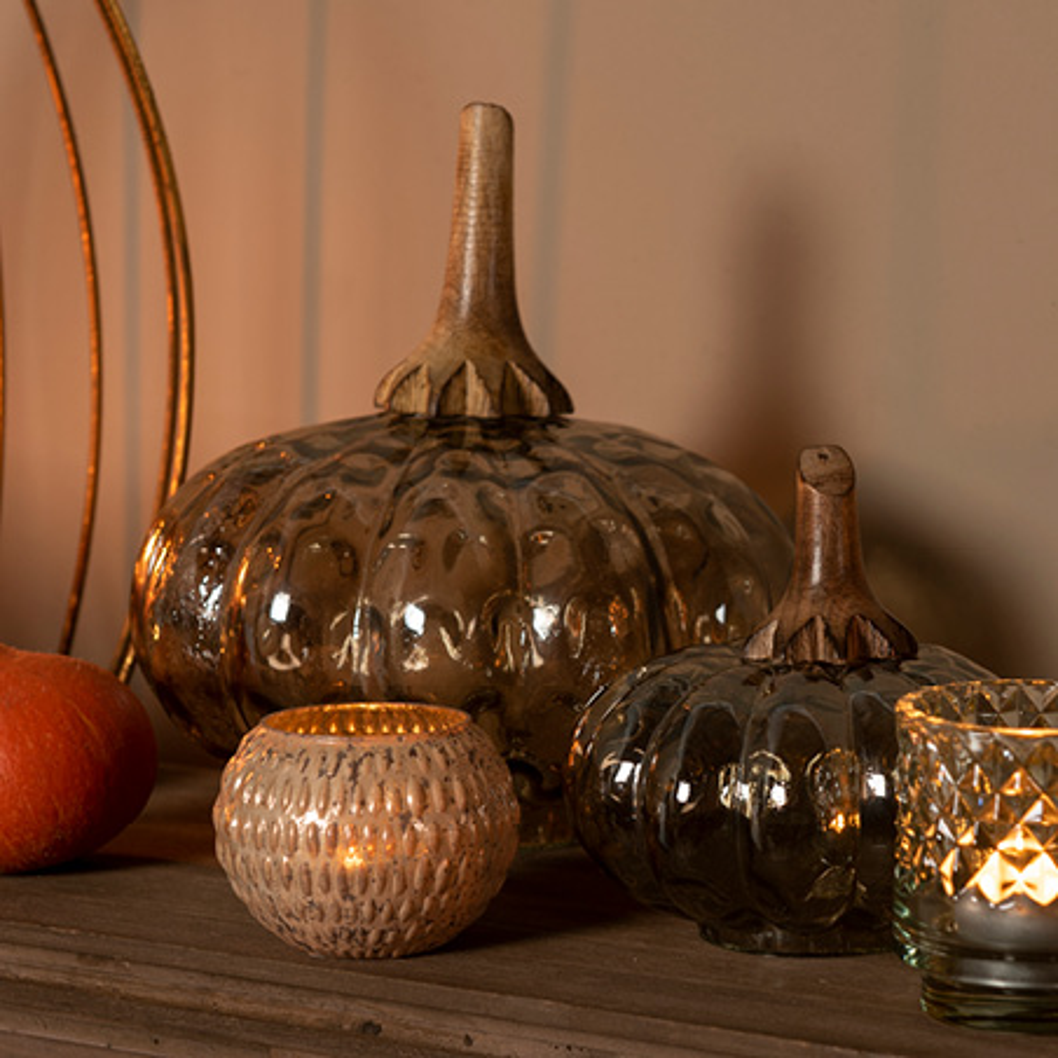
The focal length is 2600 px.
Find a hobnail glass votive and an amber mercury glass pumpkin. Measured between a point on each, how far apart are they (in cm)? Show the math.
Hobnail glass votive: at (366, 827), depth ≈ 74.9 cm
Amber mercury glass pumpkin: at (448, 541), depth ≈ 84.0 cm
Gap across the image ≈ 8.4 cm
Depth gap = 84.0 − 74.9 = 9.1 cm
Total distance = √(gap across the image² + depth gap²) = √(8.4² + 9.1²) = 12.4 cm
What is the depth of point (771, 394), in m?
0.971
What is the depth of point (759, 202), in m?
0.962
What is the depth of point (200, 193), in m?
1.059
